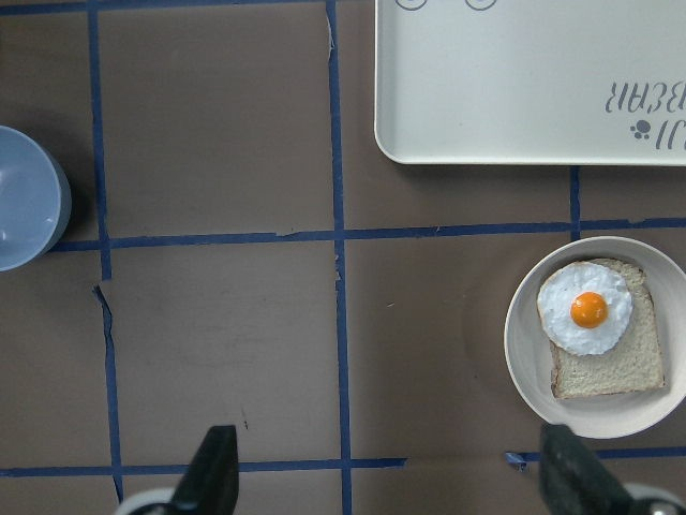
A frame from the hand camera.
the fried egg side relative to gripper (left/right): Right
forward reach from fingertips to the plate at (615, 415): 12.9in
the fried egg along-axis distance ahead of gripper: 12.4in
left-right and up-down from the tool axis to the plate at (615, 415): Right: 10.3in / down: 5.4in
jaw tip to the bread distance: 17.0in
